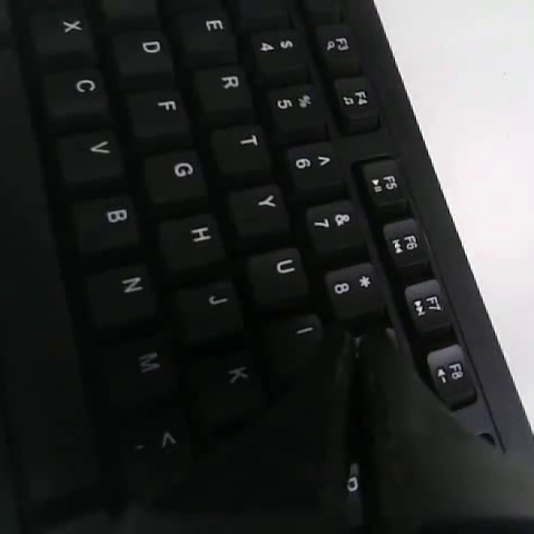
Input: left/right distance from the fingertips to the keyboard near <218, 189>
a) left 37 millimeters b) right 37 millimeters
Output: a)
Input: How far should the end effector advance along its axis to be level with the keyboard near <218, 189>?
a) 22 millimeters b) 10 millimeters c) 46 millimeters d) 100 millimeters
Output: c)
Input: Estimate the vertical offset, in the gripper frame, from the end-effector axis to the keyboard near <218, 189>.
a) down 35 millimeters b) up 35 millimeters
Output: b)
